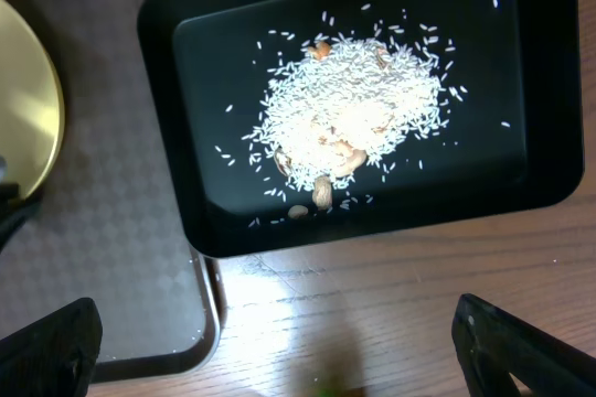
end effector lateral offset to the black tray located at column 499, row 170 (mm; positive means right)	+174
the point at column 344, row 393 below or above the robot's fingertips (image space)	below
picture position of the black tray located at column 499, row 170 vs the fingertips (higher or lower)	higher
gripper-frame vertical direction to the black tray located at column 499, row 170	down
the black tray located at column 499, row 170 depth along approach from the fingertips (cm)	18.5
